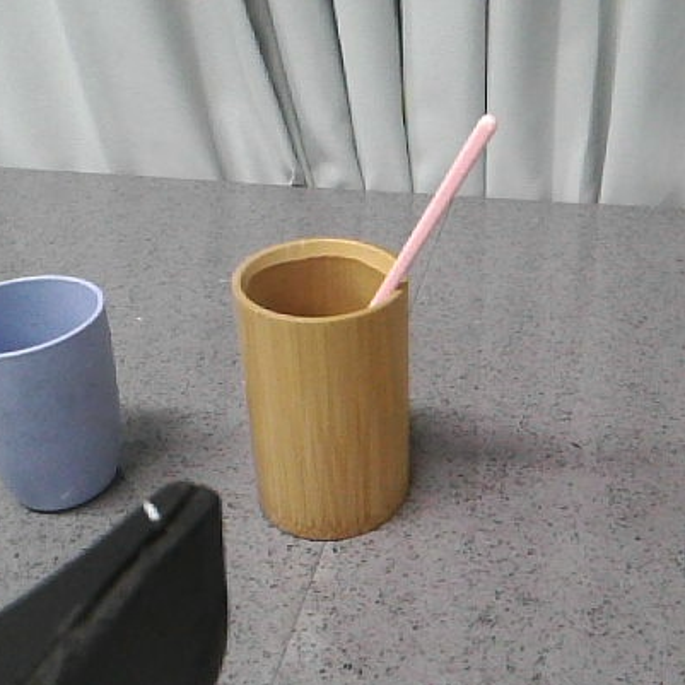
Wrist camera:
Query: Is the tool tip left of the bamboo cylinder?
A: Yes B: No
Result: B
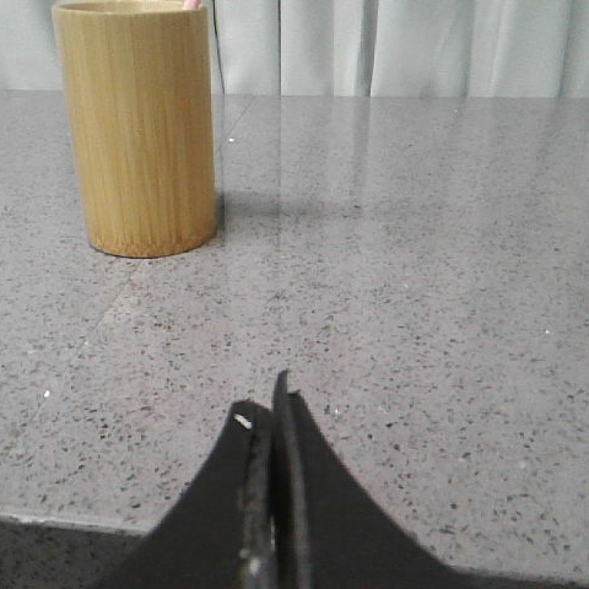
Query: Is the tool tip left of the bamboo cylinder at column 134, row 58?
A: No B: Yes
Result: A
